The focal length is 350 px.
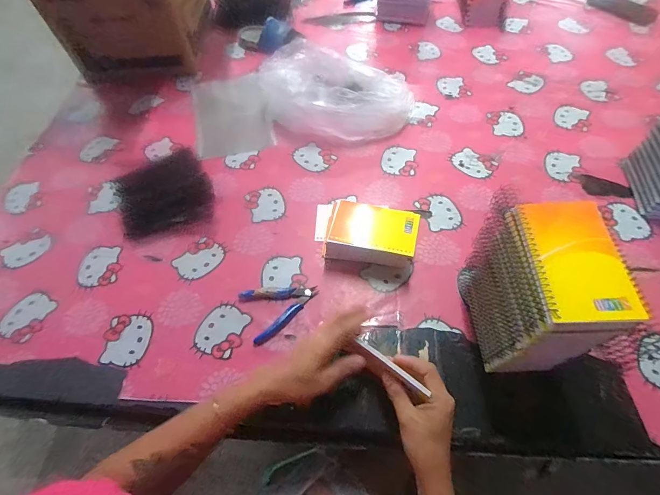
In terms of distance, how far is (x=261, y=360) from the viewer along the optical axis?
1.710ft

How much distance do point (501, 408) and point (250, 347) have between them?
36.3 cm

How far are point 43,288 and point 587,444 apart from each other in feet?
2.785

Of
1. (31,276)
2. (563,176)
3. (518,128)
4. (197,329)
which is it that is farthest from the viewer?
(518,128)

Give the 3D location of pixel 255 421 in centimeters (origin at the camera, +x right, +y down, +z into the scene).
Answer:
(-9.9, 23.4, 47.3)

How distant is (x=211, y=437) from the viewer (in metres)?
0.424

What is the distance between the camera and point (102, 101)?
85.9 cm

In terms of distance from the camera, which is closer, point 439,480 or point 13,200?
point 439,480

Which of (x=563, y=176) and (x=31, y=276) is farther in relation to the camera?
(x=563, y=176)

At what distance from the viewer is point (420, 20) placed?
3.215 ft

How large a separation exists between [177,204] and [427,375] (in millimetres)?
526

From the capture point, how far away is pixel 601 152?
2.310ft

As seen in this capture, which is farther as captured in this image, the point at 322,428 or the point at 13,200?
the point at 13,200

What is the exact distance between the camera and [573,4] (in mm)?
1001

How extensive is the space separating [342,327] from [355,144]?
16.67 inches

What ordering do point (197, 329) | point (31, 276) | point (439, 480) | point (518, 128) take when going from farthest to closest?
point (518, 128), point (31, 276), point (197, 329), point (439, 480)

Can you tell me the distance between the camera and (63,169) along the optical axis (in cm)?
73.2

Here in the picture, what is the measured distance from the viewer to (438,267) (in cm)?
57.7

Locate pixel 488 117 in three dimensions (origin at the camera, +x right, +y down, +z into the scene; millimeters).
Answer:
(345, -285, 770)

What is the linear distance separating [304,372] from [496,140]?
61.4 cm

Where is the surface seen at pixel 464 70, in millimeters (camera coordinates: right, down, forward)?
(330, -432, 861)

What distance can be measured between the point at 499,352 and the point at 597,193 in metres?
0.425

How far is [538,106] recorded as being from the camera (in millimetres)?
785
